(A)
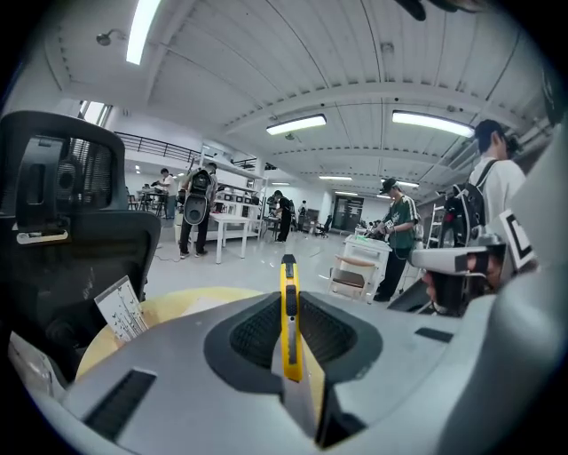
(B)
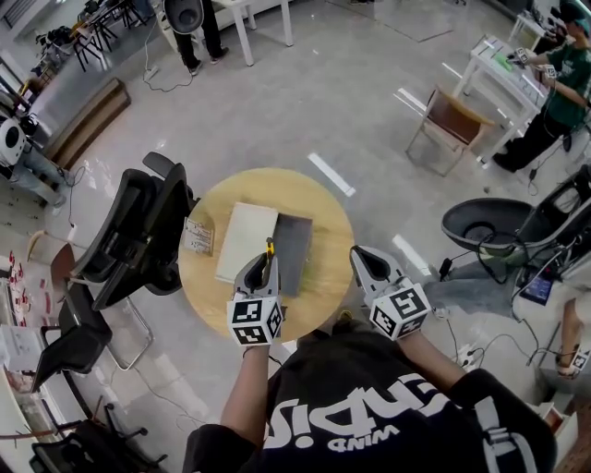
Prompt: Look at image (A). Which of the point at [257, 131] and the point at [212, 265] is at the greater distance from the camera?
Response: The point at [257, 131] is further.

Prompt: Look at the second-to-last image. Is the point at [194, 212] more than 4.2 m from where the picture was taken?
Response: nope

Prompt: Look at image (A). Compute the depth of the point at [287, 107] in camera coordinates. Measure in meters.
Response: 1.79 m, roughly.

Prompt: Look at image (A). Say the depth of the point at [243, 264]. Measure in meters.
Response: 2.19 m.

